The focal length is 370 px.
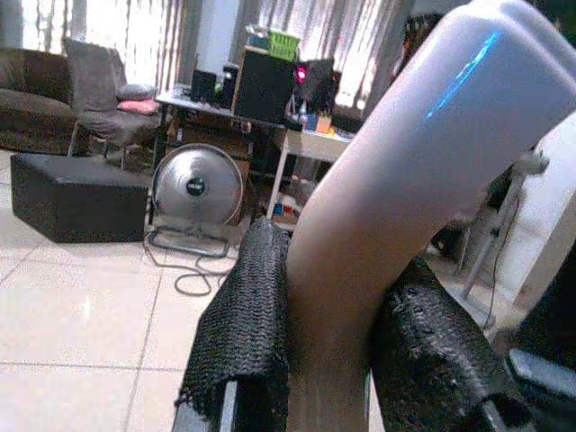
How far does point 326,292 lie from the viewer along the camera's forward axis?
0.067m

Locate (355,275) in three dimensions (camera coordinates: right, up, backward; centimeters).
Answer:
(1.2, -1.1, -6.5)

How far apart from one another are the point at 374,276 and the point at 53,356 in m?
1.182

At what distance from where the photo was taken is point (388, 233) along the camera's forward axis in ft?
0.206

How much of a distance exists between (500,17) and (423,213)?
0.035 meters

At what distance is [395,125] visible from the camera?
6.3cm

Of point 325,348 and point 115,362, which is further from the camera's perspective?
point 115,362

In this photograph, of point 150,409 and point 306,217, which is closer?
point 306,217

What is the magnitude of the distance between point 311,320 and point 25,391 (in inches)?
43.64

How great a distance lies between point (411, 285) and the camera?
2.71 inches

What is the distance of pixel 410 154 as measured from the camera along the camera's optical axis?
0.200 feet

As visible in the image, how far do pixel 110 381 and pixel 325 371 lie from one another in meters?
1.084

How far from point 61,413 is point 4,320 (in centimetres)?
37.9

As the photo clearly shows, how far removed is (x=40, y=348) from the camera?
99.1cm

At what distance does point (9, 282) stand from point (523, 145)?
1.503m

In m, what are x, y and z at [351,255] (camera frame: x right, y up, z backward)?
(0.011, -0.007, -0.064)

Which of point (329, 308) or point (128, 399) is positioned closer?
point (329, 308)

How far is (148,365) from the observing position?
1029mm

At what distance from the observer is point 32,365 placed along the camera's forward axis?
0.941m

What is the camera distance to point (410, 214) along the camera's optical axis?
0.205 feet

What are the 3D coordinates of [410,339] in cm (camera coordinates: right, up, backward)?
(2.0, -2.1, -5.9)
